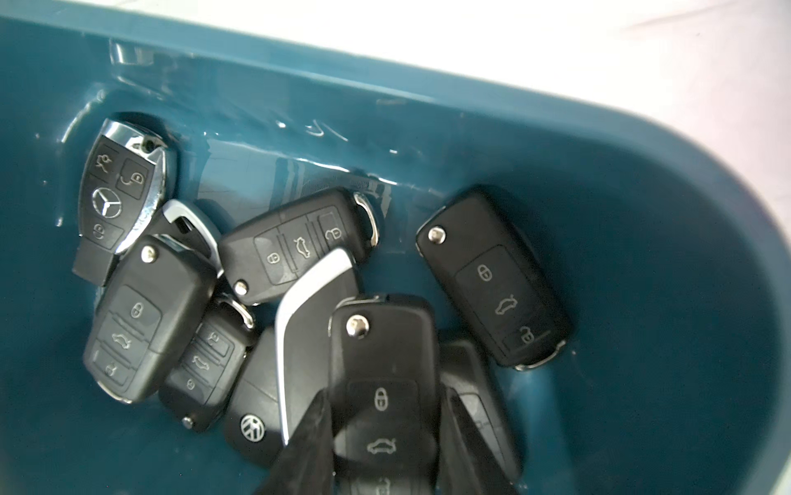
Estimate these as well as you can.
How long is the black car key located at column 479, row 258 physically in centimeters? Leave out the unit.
6.6
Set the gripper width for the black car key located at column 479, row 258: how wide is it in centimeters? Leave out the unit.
3.2
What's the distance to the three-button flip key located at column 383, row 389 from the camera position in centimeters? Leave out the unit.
7.7
